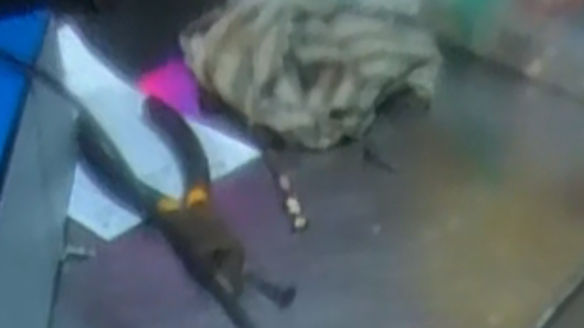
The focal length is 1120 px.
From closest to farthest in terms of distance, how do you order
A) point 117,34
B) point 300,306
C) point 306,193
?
1. point 300,306
2. point 306,193
3. point 117,34

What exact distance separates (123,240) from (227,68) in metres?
0.129

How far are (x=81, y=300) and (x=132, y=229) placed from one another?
40 mm

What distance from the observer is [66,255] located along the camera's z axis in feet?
1.508

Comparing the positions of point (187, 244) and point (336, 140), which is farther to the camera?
point (336, 140)

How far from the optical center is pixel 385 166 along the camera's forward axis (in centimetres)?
52.3

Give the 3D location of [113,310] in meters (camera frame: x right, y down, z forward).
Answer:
(-0.070, 0.057, 0.435)

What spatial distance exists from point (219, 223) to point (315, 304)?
2.28 inches

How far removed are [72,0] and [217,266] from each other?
27.5cm

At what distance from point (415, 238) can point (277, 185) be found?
67 mm

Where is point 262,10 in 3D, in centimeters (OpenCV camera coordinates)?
(-1.5, -7.8, 57.2)

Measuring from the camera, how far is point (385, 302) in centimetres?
43.7

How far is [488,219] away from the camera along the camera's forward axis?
0.494 metres

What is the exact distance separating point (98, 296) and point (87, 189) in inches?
2.56

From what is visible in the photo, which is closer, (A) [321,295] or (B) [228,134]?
(A) [321,295]

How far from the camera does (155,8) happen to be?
711 millimetres

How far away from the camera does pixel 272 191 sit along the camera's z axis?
19.64 inches

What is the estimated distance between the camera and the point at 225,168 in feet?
1.699

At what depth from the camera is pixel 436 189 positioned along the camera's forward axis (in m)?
0.511

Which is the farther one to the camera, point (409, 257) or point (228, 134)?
point (228, 134)

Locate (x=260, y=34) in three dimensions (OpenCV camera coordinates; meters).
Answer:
(-0.016, -0.066, 0.575)

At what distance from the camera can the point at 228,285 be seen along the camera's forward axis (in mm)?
436

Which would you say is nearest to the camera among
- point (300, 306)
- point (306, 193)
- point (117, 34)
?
point (300, 306)
